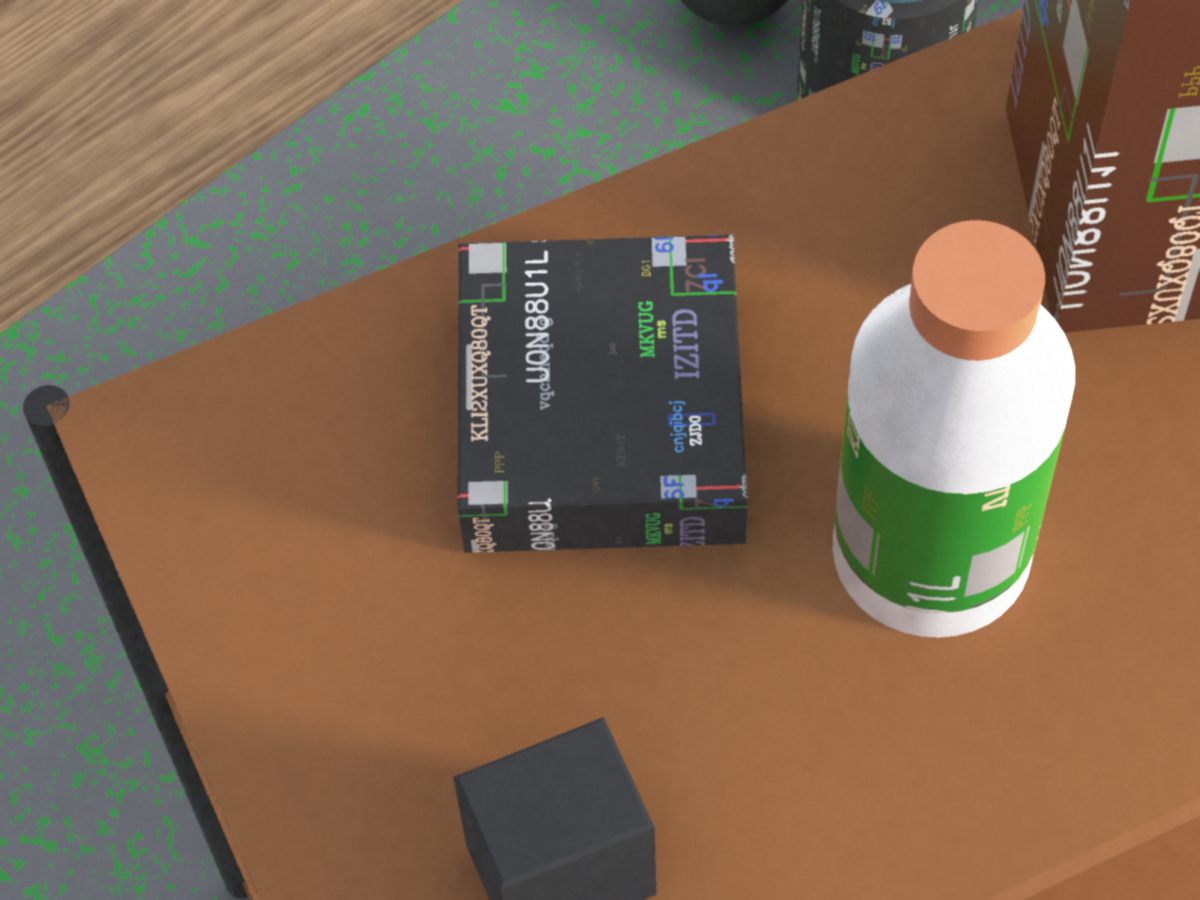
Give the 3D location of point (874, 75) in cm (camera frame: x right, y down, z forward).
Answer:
(8.2, -11.2, 81.8)

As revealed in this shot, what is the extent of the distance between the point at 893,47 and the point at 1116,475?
48.2 cm

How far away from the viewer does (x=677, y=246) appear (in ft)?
2.49

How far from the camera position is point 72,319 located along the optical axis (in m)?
1.24

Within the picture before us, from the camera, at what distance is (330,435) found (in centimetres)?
76.2

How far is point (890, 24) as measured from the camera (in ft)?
3.88

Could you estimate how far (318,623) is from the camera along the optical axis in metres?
0.73

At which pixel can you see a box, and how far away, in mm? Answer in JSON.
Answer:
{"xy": [599, 394], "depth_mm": 735}

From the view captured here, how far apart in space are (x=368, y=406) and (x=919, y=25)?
0.49 metres

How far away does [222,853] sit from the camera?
3.481ft

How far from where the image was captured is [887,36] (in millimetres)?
1189

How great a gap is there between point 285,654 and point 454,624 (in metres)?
0.05

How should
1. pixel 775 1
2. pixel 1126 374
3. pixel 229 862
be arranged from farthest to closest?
1. pixel 775 1
2. pixel 229 862
3. pixel 1126 374

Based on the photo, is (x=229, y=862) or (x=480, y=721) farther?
(x=229, y=862)

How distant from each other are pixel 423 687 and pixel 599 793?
8.6cm

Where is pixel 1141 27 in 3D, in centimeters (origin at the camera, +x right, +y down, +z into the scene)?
(12.9, -10.1, 65.0)

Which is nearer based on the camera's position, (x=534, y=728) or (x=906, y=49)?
(x=534, y=728)

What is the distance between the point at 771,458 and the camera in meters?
0.76

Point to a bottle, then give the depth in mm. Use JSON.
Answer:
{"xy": [951, 435], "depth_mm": 640}
